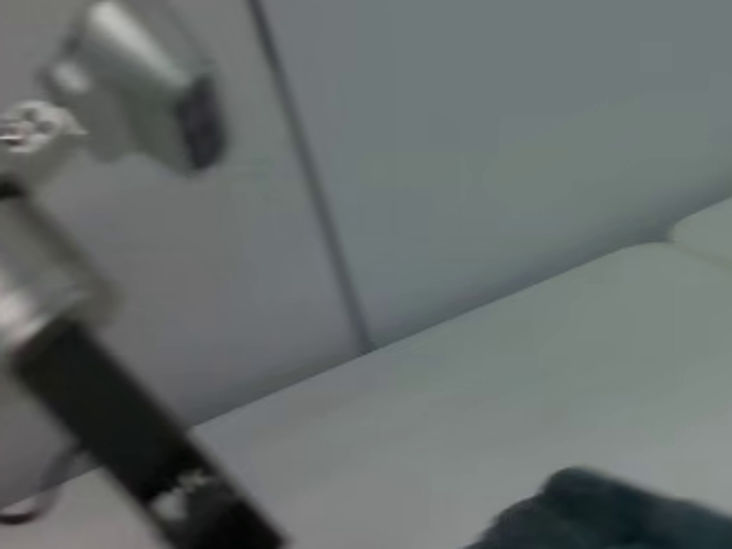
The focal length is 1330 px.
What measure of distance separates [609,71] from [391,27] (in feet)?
0.463

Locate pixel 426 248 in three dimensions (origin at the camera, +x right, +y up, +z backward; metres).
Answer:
(0.035, 0.015, -0.777)

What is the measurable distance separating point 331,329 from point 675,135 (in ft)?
0.795

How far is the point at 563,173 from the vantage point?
2.594 feet

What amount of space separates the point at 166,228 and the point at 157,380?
8.7cm

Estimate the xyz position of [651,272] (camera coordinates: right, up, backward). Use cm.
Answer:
(16.5, 0.1, -76.4)

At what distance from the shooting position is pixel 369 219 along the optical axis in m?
0.759

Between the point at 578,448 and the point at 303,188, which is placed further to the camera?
the point at 303,188

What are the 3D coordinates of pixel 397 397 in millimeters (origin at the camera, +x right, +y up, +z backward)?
(17, -65, -715)

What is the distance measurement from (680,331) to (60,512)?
0.329 m

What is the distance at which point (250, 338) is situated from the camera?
2.494 feet

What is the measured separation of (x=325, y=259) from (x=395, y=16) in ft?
0.465

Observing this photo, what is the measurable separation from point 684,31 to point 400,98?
185 mm

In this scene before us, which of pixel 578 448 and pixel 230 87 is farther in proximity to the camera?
pixel 230 87

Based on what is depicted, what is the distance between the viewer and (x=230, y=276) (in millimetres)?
744

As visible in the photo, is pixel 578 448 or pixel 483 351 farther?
pixel 483 351

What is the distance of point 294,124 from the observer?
2.385 feet

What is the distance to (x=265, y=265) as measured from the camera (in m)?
0.748

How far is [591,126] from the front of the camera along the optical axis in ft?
2.580

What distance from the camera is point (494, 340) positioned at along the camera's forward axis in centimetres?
74.3

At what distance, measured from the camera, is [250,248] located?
0.741m
